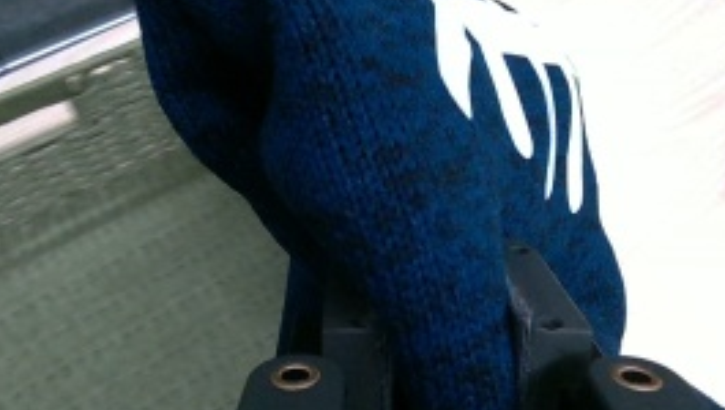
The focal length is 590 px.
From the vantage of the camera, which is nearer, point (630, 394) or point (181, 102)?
point (630, 394)

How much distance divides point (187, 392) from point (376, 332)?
13.02 inches

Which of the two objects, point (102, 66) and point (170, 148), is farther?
point (170, 148)

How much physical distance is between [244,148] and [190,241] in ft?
1.095

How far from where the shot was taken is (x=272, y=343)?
1.294ft

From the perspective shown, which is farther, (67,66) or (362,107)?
(67,66)

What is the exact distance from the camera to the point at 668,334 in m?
0.426

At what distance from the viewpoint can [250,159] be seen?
0.109 meters

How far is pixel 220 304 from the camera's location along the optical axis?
40.4cm

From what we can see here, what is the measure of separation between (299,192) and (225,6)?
30 millimetres

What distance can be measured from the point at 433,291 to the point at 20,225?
1.378 feet

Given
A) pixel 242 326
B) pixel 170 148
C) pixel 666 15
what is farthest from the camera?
pixel 666 15

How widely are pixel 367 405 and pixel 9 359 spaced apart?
380 mm

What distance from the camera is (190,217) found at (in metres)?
0.433

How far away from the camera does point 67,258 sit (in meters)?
0.411

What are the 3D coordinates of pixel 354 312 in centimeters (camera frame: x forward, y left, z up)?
(8.6, 0.1, -1.6)

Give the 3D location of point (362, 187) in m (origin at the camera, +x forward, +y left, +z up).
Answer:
(0.082, 0.000, 0.002)

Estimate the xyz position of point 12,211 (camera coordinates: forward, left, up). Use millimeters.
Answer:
(410, 240, -5)

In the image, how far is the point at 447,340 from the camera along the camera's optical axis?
81 millimetres

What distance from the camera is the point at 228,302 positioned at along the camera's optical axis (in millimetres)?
406

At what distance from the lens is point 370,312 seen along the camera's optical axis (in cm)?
8.5

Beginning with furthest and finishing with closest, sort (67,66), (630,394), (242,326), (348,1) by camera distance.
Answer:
(242,326) > (67,66) > (348,1) > (630,394)
